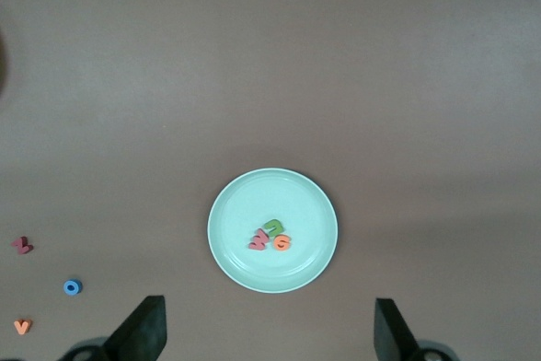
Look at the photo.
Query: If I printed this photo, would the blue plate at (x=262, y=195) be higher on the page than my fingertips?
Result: yes
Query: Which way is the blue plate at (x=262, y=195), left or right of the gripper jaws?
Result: left
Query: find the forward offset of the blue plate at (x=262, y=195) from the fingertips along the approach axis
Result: 39.0 centimetres
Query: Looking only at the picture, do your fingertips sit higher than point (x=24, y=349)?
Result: yes
